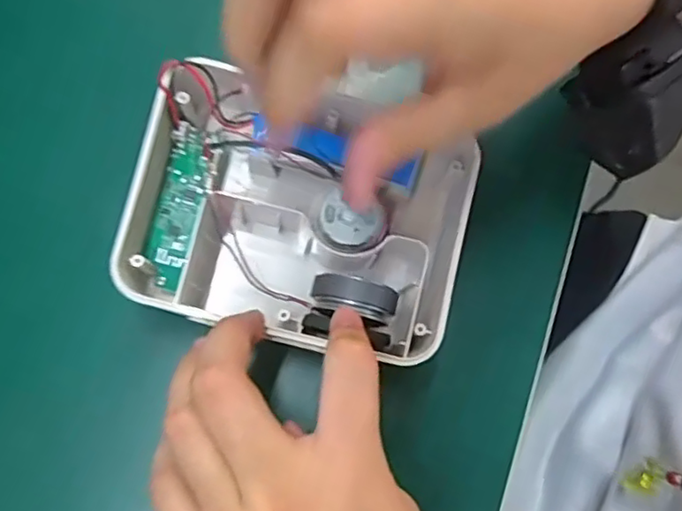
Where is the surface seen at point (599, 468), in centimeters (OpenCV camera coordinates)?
(14.5, 12.1, 34.4)

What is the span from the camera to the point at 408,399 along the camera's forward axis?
256 millimetres

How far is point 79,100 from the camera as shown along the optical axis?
49.5 cm

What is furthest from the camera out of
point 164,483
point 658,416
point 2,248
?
point 2,248

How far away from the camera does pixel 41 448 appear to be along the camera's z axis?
16.49 inches

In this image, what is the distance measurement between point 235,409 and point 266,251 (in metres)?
0.101

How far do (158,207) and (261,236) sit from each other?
0.148 ft

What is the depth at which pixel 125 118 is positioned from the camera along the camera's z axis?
0.509 metres

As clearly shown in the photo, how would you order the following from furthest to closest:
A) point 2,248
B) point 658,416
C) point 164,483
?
point 2,248 > point 658,416 > point 164,483

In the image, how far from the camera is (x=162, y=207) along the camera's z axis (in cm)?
25.8

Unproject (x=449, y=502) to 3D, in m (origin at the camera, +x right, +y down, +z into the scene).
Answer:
(0.041, 0.095, 0.231)

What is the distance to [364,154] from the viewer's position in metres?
0.192

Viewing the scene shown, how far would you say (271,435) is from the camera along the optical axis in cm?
18.3

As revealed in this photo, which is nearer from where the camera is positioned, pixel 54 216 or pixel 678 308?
pixel 678 308

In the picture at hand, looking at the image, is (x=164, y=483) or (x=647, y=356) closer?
(x=164, y=483)

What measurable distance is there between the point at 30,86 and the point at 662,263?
1.558 ft

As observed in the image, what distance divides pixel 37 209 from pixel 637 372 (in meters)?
0.445

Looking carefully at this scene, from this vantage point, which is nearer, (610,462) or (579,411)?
(610,462)

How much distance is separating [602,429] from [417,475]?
17.2cm

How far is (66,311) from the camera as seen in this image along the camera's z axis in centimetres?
47.3

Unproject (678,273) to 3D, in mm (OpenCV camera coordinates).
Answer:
(208, 12, 386)

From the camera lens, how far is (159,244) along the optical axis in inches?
10.01

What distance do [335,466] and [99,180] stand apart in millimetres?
399
